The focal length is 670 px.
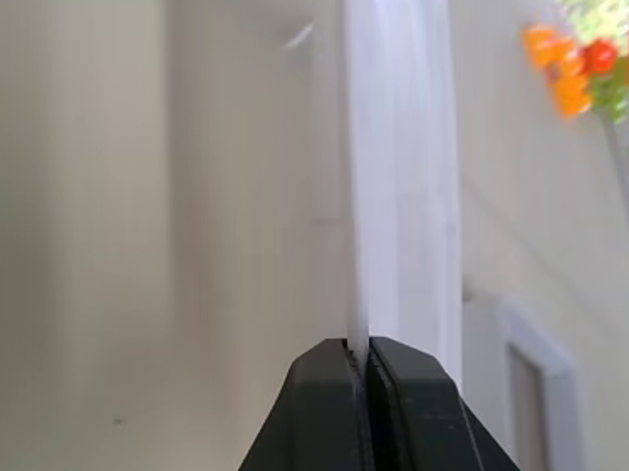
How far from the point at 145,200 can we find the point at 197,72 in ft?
0.17

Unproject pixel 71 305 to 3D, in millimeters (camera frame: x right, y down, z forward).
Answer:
(-51, 15, 137)

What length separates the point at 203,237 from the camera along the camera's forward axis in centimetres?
17.7

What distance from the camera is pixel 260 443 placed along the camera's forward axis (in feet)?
0.23

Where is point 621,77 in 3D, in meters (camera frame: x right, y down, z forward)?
(0.261, -0.133, 0.583)

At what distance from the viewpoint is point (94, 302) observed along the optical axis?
0.465 ft

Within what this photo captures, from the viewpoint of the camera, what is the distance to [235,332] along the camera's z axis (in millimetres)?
175

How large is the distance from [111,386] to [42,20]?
87mm

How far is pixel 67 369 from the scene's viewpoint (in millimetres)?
131

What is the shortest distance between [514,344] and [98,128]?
227mm

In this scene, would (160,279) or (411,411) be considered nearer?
(411,411)

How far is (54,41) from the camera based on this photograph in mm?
158

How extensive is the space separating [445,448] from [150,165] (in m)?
0.12

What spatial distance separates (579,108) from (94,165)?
49.3 cm

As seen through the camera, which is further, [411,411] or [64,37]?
[64,37]

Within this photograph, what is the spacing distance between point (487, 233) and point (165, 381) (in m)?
0.23

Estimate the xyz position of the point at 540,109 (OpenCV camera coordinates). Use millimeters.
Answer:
(167, -92, 505)

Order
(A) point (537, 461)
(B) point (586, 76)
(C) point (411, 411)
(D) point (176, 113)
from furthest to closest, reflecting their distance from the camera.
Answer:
(B) point (586, 76)
(A) point (537, 461)
(D) point (176, 113)
(C) point (411, 411)

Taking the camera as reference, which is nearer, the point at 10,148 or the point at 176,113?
the point at 10,148

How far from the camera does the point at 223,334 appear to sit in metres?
0.17

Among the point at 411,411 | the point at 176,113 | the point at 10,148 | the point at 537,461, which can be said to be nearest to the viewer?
the point at 411,411

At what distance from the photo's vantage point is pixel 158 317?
0.509 feet

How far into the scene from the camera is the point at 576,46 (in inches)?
22.97
